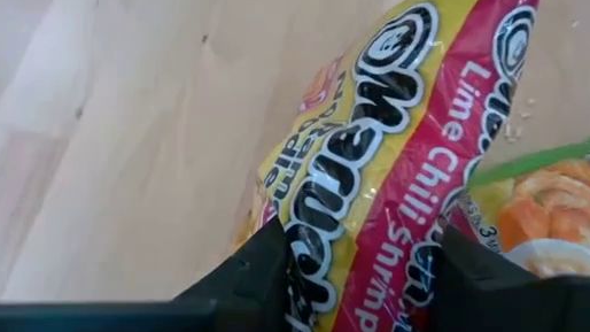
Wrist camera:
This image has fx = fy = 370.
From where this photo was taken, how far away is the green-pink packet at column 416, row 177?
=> About 0.077 metres.
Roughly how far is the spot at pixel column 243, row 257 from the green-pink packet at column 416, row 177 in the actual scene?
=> About 0.039 metres.
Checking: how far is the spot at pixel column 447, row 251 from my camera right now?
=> About 0.075 metres.
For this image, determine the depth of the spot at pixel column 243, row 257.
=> About 0.074 metres.
